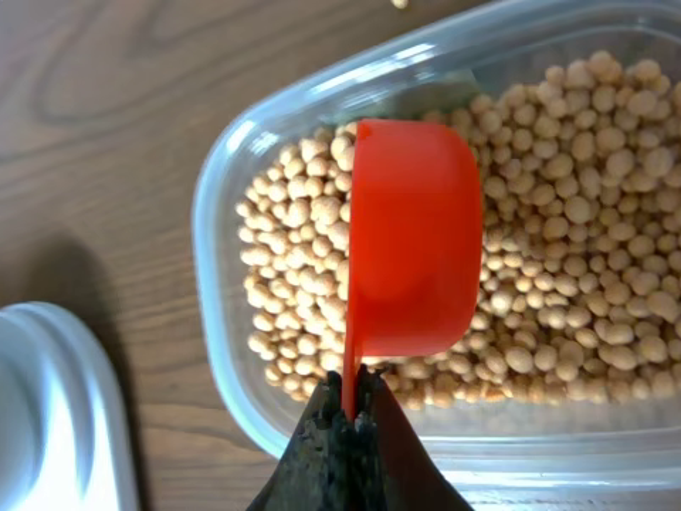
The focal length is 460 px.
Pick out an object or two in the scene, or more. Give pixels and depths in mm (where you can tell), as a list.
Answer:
- red scoop (413, 243): 93 mm
- clear tub (214, 243)

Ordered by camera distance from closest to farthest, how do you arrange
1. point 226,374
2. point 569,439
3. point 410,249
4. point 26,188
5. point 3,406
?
point 410,249 < point 569,439 < point 226,374 < point 3,406 < point 26,188

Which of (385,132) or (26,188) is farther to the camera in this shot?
(26,188)

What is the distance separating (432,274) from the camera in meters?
0.094

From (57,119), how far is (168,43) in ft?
0.353

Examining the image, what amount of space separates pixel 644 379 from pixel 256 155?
0.432ft

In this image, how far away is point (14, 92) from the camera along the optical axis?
0.330 metres

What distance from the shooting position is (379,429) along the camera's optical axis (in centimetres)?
7.1

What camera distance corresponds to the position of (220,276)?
0.157 metres

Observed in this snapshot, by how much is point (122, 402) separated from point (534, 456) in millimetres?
243

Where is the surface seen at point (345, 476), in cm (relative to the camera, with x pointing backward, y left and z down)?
(-6.6, -0.1, 3.2)

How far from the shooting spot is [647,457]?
0.345 ft

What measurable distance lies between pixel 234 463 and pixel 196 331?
7.2 centimetres

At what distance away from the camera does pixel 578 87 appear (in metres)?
0.125

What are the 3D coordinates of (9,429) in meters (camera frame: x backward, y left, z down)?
(-0.233, 0.170, 0.089)

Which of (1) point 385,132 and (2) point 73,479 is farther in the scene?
(2) point 73,479

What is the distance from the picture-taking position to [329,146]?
151mm

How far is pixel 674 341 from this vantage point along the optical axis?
0.389 feet
